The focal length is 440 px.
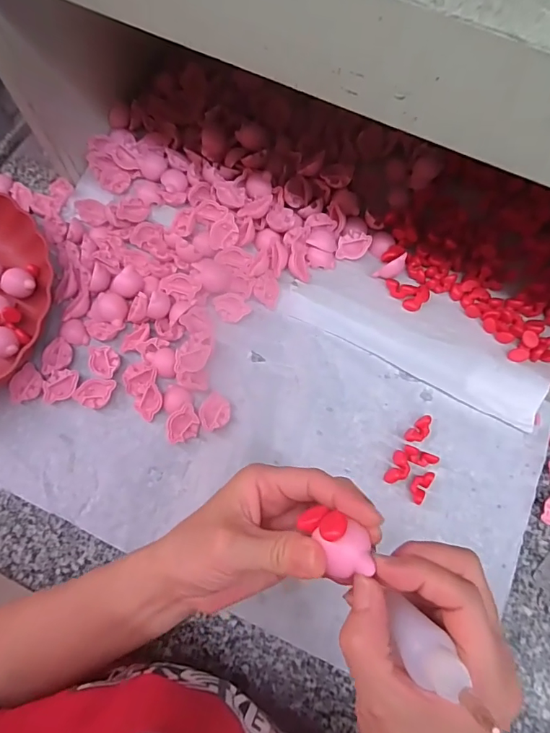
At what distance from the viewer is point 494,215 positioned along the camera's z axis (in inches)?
18.86

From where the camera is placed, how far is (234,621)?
36.8cm

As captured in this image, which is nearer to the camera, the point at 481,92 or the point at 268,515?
the point at 481,92

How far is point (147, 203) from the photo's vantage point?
46.4 cm

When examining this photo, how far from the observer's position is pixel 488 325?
435mm

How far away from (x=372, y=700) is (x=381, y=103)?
28.8 cm

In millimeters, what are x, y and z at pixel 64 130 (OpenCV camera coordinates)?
(-209, -235, 435)

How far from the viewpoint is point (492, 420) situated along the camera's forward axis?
41.8 centimetres

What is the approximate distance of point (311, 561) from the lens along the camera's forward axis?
20.1 centimetres

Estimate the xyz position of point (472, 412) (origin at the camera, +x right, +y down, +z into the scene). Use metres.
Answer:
(0.192, 0.045, 0.427)

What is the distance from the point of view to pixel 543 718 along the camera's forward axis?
0.35 m

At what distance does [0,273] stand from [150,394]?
198 mm

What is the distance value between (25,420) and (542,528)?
0.49 m

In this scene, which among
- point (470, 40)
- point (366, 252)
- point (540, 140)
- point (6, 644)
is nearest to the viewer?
point (470, 40)

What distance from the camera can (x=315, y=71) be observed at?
23.3 centimetres

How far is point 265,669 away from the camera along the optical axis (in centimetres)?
35.9

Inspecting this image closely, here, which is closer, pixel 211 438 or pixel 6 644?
pixel 6 644

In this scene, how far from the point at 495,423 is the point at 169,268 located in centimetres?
35.6

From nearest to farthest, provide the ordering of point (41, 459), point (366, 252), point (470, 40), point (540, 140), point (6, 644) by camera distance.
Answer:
1. point (470, 40)
2. point (540, 140)
3. point (6, 644)
4. point (41, 459)
5. point (366, 252)

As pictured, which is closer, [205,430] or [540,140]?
[540,140]

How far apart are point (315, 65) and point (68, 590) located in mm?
343

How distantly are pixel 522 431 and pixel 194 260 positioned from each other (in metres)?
0.36

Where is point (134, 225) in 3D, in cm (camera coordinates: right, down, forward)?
(-14.9, -15.0, 46.6)
